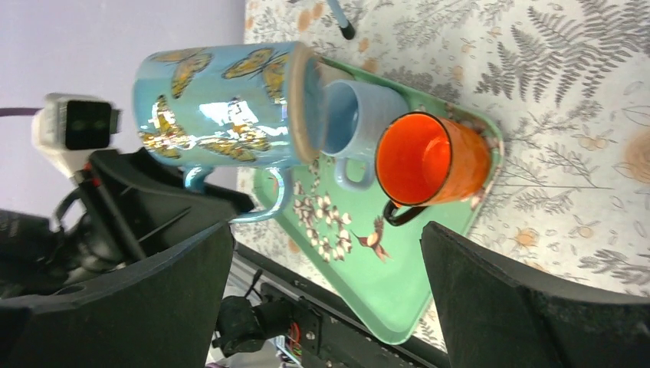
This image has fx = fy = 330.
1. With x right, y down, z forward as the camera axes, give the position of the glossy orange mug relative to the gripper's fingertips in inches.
[4.7, -2.1, 9.1]
